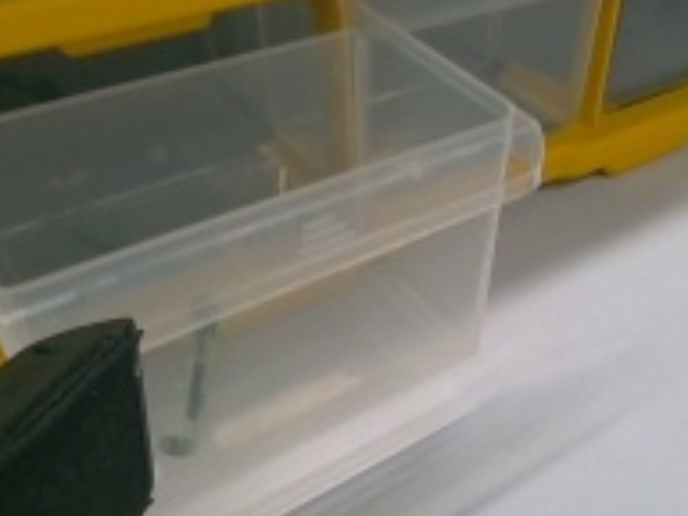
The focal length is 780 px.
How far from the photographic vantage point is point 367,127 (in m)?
0.238

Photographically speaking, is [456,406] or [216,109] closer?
[216,109]

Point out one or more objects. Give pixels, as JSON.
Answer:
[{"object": "small metal screw", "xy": [191, 395]}]

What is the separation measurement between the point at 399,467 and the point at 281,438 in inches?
1.46

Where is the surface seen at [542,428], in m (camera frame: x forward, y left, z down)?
(0.237, -0.063, 0.053)

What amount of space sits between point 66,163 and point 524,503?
0.155 metres

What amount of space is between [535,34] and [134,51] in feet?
0.482

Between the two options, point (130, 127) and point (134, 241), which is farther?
point (134, 241)

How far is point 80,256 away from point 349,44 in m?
0.097

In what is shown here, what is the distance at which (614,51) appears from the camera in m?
0.320

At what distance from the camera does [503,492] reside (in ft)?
0.721

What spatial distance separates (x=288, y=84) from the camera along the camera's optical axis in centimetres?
22.6

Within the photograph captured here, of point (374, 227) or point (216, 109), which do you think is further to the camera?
point (216, 109)

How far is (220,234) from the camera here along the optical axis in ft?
0.476

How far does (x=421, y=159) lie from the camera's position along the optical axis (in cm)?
16.4

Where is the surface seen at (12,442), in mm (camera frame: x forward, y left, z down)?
(69, 28, 16)

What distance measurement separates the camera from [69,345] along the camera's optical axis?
0.288 ft

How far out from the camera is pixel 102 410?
8.3 cm
